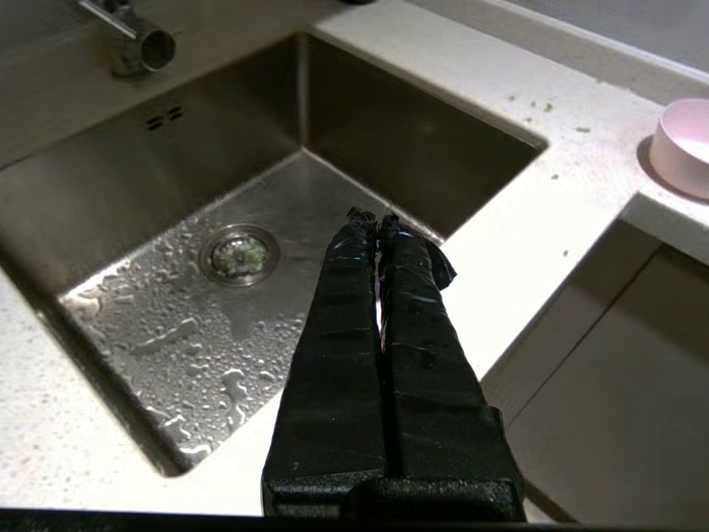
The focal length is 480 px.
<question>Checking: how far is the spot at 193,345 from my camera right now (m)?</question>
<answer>0.59m.</answer>
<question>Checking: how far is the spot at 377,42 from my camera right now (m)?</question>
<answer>0.66m.</answer>
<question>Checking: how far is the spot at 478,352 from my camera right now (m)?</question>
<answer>0.37m.</answer>
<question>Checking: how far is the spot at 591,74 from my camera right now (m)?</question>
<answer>0.63m.</answer>
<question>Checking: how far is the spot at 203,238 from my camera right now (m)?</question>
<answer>0.70m.</answer>
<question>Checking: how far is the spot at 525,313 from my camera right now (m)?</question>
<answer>0.39m.</answer>
